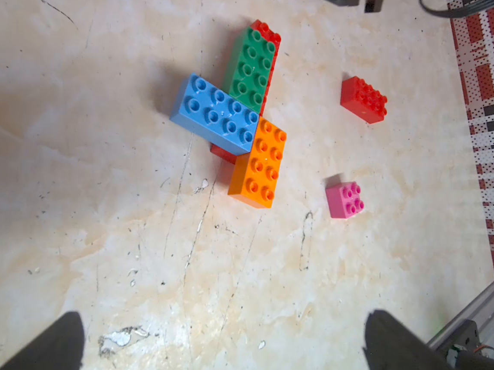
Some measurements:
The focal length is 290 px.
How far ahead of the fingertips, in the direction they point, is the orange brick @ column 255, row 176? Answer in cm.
13.5 centimeters
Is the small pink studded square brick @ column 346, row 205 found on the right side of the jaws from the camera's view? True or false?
True
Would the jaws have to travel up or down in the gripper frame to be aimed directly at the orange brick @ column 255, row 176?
Down
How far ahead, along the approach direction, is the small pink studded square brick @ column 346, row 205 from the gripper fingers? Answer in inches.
7.7 inches
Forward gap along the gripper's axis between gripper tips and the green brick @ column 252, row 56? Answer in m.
0.188 meters
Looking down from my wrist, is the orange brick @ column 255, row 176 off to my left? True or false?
False
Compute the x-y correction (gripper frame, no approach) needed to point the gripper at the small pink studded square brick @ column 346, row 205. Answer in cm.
Right by 13.2 centimeters / down by 8.9 centimeters
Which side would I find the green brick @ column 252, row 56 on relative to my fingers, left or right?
Right
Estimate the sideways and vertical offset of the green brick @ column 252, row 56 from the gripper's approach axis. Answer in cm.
Right by 2.4 centimeters / up by 5.4 centimeters
